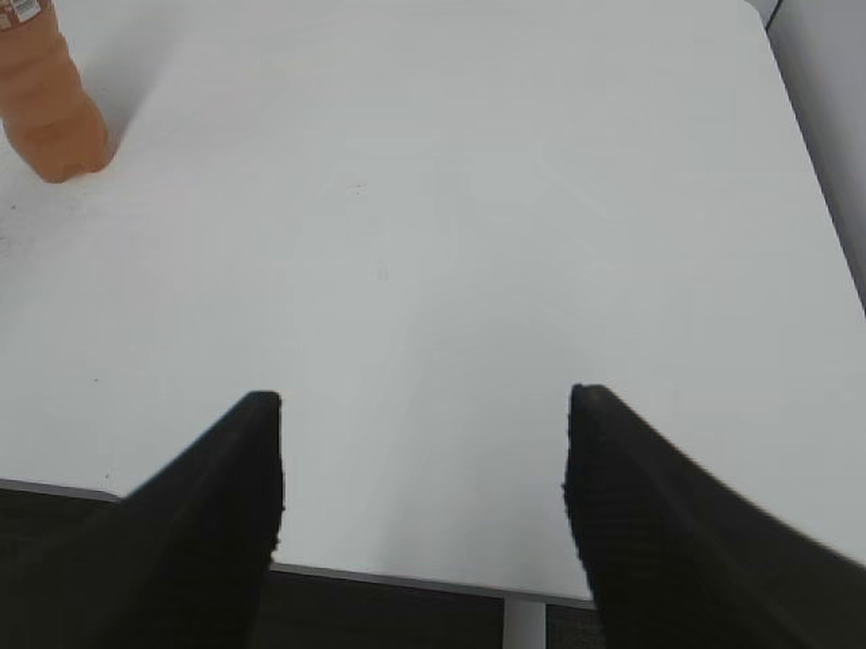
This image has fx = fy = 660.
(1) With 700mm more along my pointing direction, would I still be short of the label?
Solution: No
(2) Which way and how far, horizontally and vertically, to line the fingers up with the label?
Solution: 228mm left, 63mm up
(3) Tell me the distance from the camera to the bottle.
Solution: 433mm
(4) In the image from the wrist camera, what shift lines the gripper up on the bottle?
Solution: 237mm left, 0mm up
